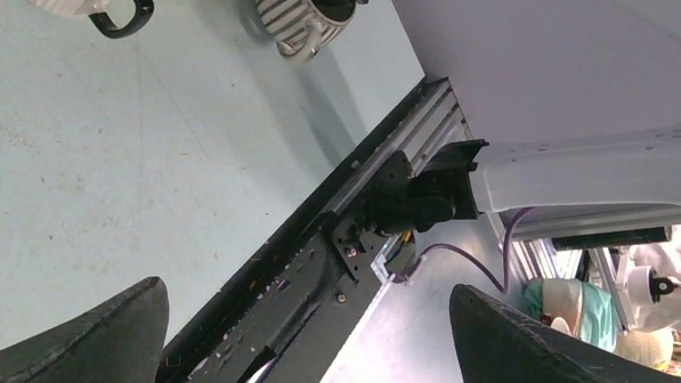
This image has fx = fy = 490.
Euclidean distance to the white mug located at <303, 29> from fingertips ... 403 mm
